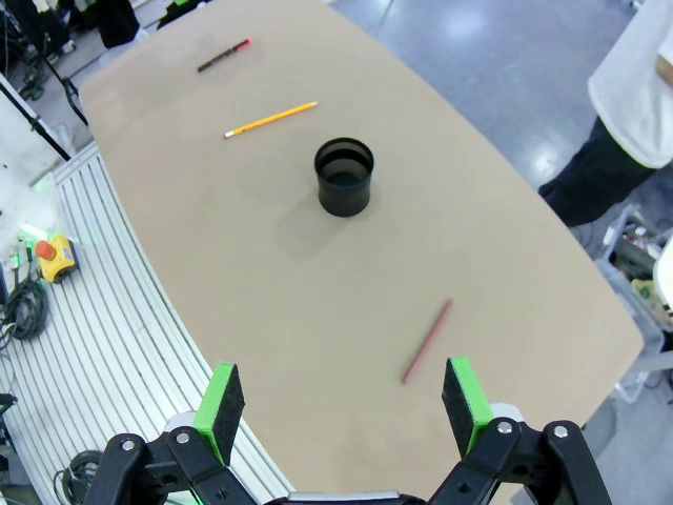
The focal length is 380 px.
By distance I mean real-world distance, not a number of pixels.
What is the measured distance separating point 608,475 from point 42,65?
433.5 centimetres

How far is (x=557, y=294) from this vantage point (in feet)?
1.80

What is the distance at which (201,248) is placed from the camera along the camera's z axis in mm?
584

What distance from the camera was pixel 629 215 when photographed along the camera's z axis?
4.509 ft

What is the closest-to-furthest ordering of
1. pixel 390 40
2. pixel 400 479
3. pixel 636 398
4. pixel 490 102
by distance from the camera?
pixel 400 479
pixel 636 398
pixel 490 102
pixel 390 40

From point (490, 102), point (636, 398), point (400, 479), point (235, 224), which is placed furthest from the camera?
point (490, 102)

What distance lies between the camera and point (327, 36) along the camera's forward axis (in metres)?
0.72

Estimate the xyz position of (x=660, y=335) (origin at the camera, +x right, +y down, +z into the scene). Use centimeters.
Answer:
(147.1, 33.2, 125.7)

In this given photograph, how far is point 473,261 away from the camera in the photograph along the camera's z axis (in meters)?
0.57

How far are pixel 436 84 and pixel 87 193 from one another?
177.8cm

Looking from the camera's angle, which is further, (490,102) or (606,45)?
(606,45)

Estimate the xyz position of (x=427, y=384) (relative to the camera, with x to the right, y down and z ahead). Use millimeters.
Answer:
(129, 175, 516)

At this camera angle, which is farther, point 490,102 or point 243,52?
point 490,102

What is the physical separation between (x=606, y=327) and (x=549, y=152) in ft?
5.07

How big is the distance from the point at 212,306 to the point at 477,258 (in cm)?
41.5

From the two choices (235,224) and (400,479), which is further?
(235,224)

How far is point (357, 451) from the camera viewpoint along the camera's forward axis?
0.49 meters

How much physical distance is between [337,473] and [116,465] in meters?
0.47

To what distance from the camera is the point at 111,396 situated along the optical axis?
64.3 cm

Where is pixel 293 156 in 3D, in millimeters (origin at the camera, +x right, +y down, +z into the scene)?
(-73, -179, 630)

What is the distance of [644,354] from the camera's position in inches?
51.53

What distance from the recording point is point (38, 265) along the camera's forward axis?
695mm

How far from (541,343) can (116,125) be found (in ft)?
2.92
